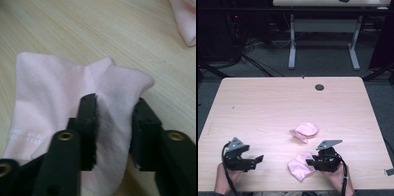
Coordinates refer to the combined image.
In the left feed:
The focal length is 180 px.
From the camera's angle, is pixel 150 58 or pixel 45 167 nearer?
pixel 45 167

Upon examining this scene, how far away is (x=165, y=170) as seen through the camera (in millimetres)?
60

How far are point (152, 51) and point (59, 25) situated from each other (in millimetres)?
100

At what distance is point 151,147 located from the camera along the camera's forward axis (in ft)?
0.225

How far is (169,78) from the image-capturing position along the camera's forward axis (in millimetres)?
128

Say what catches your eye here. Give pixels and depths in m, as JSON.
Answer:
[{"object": "flat sock", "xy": [53, 101], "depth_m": 0.102}, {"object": "balled sock", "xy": [194, 19], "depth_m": 0.129}]

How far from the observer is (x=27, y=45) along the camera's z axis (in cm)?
18.1

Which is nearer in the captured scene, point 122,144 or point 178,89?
point 122,144

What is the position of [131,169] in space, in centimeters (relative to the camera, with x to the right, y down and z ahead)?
(2.0, 4.4, 10.8)

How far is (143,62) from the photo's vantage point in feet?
0.455

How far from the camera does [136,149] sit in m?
0.071

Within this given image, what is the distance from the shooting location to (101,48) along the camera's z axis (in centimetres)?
15.5

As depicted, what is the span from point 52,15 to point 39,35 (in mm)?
29

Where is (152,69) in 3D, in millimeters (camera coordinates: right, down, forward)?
(41, -22, 135)

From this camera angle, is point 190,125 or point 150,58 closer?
point 190,125

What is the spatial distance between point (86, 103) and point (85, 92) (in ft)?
0.086

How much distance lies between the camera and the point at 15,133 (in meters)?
0.108

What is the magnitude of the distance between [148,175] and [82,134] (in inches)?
2.31
